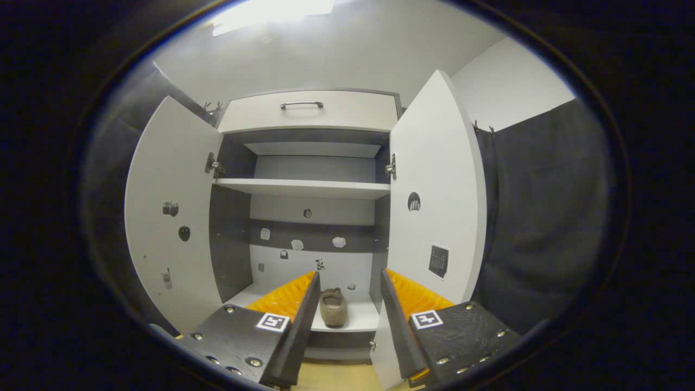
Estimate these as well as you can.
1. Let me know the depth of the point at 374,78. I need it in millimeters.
I'd estimate 1216 mm.
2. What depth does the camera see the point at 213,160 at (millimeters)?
Depth: 352 mm.
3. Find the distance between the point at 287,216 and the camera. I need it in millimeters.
627 mm.
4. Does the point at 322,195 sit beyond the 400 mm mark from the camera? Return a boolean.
true
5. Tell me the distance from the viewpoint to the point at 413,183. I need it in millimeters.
269 mm or so.
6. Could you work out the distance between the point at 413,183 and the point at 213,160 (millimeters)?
About 484 mm apart.
